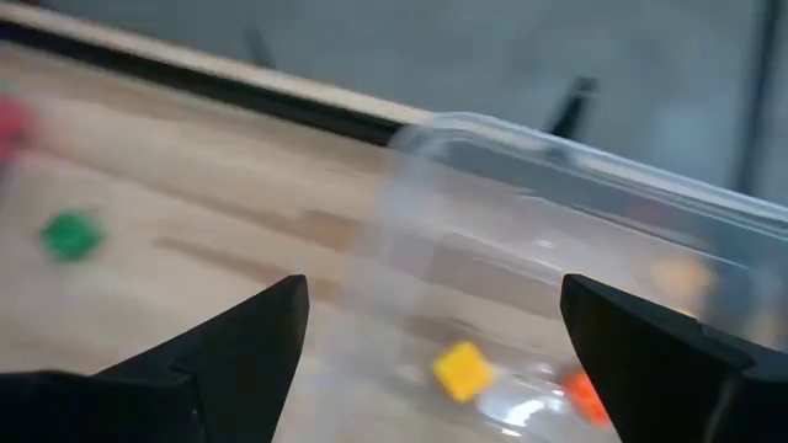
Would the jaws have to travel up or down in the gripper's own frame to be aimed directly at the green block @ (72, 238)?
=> down
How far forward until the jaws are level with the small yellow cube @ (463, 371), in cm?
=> 12.4 cm
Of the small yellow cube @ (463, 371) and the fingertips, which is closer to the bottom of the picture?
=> the small yellow cube @ (463, 371)
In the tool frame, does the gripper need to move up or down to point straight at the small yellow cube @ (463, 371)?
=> down
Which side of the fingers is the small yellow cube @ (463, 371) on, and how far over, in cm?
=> right 3.1 cm
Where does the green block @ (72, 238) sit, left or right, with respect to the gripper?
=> left
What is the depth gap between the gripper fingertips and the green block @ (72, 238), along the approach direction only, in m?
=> 0.217 m
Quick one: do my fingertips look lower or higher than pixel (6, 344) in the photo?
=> higher
